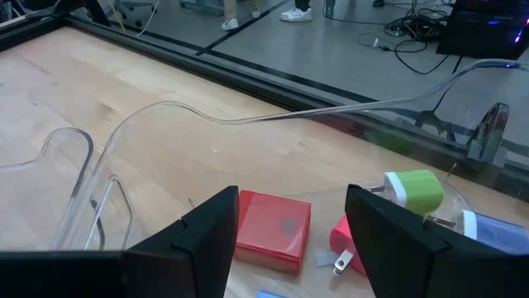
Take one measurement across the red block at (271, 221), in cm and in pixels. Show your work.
Real span ≈ 5.0 cm
Edge pixels: (263, 266), (277, 196)
Apparent span = √((277 − 263)² + (266 − 196)²) = 71 px
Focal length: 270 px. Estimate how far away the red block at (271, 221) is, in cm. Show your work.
Distance = focal length × real span ÷ apparent span = 270 × 5.0 ÷ 71 = 19.0 cm
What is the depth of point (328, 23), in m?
2.368
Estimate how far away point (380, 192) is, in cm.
21.1
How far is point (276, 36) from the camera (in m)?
2.294
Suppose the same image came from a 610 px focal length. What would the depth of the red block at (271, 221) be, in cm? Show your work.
Distance = focal length × real span ÷ apparent span = 610 × 5.0 ÷ 71 = 43.0 cm
